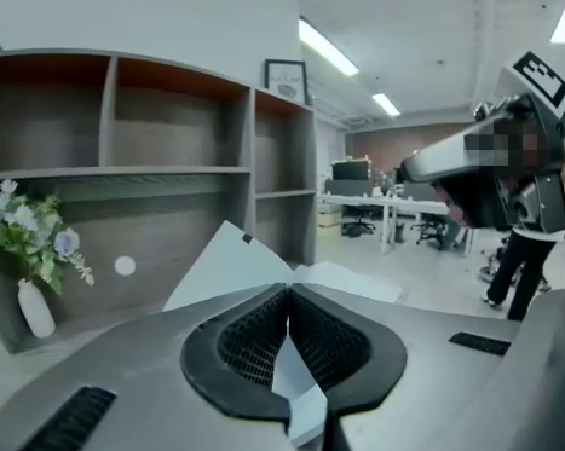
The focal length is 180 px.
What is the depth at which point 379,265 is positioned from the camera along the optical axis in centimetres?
208.3

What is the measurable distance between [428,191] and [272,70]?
2236 mm

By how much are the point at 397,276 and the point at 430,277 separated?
1.248 feet

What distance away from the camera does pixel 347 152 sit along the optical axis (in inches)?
196.52

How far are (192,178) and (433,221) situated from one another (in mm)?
3471

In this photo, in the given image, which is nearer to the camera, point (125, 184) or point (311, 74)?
point (125, 184)

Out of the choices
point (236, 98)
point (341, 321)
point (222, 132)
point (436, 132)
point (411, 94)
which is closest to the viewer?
point (341, 321)

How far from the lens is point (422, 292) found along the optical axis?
1.477 meters

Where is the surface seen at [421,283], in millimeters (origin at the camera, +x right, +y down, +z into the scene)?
(1416, 645, 1612)

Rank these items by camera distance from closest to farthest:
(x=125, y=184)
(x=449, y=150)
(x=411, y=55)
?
(x=449, y=150), (x=125, y=184), (x=411, y=55)

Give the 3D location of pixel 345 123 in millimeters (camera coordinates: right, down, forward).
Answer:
(1753, -2753, 4351)

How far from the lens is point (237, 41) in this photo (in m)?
0.410

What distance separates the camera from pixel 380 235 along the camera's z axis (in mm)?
3151

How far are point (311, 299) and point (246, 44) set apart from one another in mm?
747

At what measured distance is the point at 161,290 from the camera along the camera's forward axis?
43.8 cm

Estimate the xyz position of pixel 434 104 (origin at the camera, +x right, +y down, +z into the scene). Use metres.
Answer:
(3.634, -2.692, 2.922)

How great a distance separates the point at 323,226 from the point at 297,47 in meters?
2.815

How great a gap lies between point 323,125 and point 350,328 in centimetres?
508.7

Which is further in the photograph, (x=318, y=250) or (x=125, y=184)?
(x=318, y=250)

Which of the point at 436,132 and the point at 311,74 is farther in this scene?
the point at 436,132

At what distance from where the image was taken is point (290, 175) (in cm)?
66.5

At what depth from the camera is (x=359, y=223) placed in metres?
3.375

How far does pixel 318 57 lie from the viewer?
199.3 centimetres
